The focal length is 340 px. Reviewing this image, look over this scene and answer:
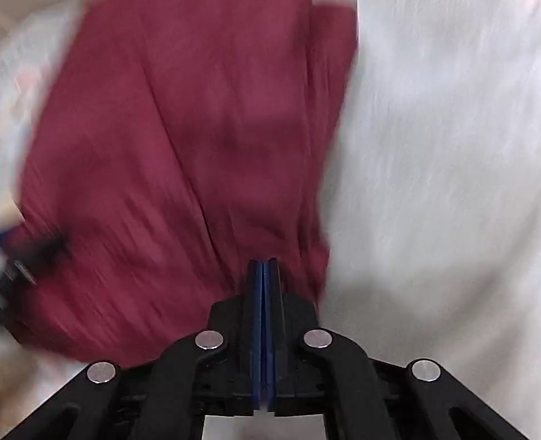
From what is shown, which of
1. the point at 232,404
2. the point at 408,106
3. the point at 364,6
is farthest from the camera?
the point at 364,6

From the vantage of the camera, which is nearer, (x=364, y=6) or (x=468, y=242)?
(x=468, y=242)

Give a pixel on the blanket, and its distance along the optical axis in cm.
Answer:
(512, 173), 14.2 cm

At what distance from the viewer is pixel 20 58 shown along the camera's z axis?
1.640 ft

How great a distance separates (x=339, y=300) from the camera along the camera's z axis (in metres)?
0.16

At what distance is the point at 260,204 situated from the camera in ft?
0.53

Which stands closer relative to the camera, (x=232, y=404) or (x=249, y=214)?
(x=232, y=404)

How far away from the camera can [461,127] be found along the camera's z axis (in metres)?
0.17

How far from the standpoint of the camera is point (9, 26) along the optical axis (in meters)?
0.50

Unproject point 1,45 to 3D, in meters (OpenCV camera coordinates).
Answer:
(-0.630, -0.385, 0.535)

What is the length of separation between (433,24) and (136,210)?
25.3 cm

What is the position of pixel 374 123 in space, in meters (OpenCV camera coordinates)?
(0.062, -0.056, 0.192)

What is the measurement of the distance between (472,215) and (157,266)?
0.16 m

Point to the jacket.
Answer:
(184,146)

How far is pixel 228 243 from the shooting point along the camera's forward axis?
0.17m

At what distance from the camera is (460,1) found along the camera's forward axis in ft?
0.70

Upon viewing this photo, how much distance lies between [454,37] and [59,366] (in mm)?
381

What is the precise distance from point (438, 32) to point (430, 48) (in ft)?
0.08

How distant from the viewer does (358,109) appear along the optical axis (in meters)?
0.20
